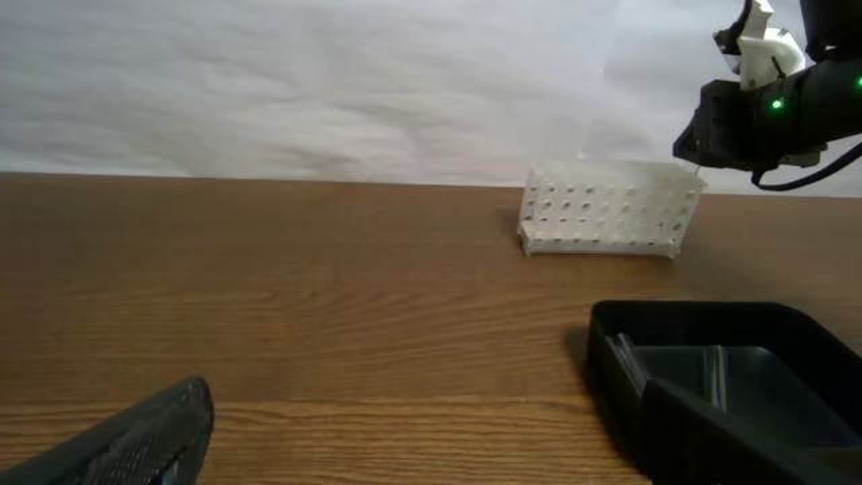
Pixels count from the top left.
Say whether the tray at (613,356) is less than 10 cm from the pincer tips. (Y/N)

N

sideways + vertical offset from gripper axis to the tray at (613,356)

12.9 cm right, 13.1 cm down

